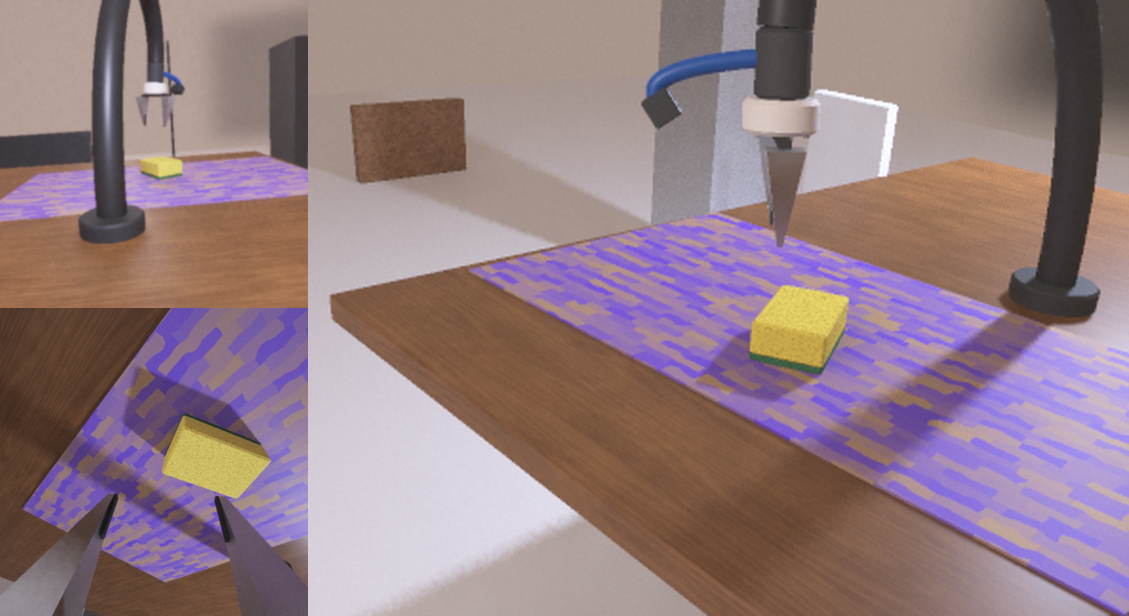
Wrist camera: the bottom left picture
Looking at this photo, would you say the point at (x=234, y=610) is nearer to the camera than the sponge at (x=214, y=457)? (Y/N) N
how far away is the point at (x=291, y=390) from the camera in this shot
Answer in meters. 0.167 m
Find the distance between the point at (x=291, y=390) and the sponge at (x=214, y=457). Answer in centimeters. 9.6 cm
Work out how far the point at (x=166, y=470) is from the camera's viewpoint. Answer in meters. 0.203 m
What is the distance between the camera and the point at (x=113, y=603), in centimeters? 62.6 cm
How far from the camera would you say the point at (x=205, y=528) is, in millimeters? 311 mm
